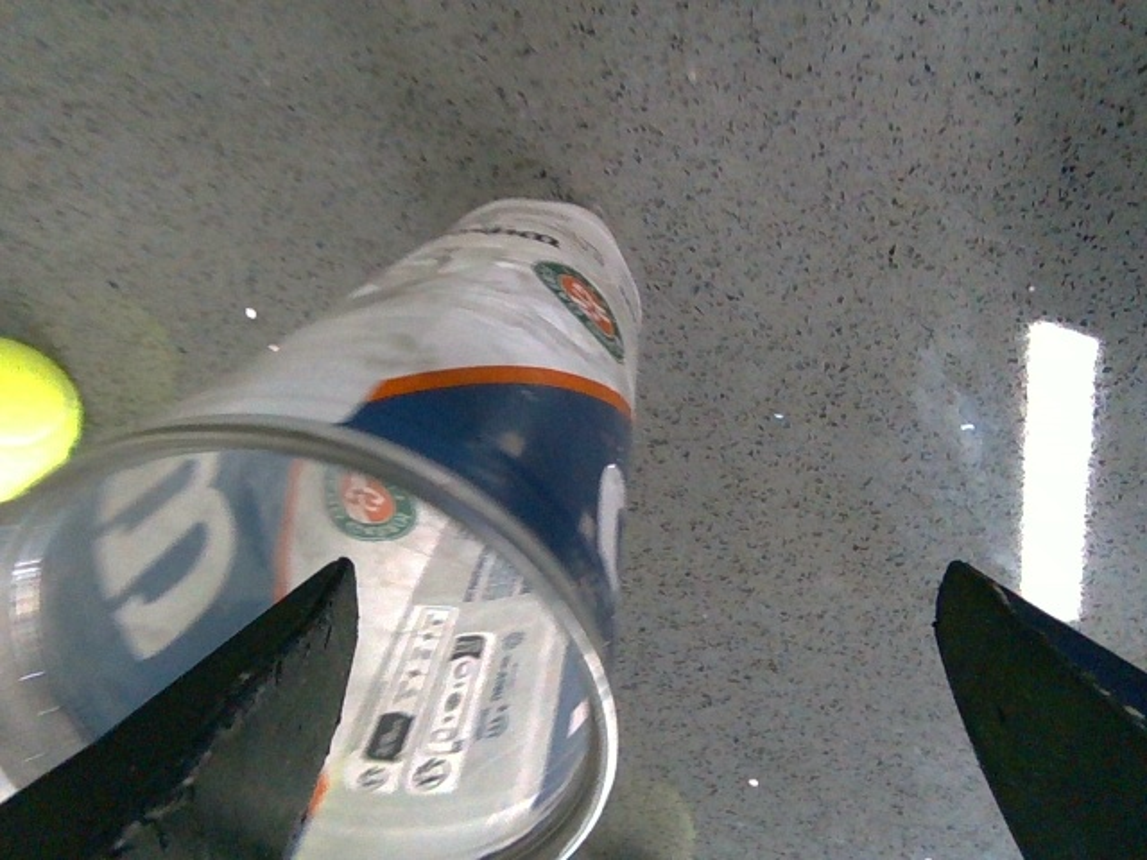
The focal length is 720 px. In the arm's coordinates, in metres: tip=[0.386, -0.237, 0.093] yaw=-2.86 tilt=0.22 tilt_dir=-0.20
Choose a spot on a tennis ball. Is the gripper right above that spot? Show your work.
Tennis ball: at (42, 412)
Spot straight below the gripper: (689, 305)
Offset right in the picture ≈ -0.241 m
Offset up in the picture ≈ -0.047 m
Picture right, in the arm's axes = (cos(yaw), sin(yaw)) = (cos(-2.86), sin(-2.86)) = (-0.961, -0.278)
Picture up, in the arm's axes = (-sin(yaw), cos(yaw)) = (0.278, -0.961)
Move = offset right * picture right + offset up * picture up = -0.241 * (-0.961, -0.278) + (-0.047) * (0.278, -0.961) = (0.219, 0.112) m
New position = tip + move = (0.386, -0.237) + (0.219, 0.112) = (0.605, -0.125) m
Length of the move = sqrt(0.219^2 + 0.112^2) = 0.246 m
Lined up (within 0.02 m)? 0.246 >= 0.02, so no
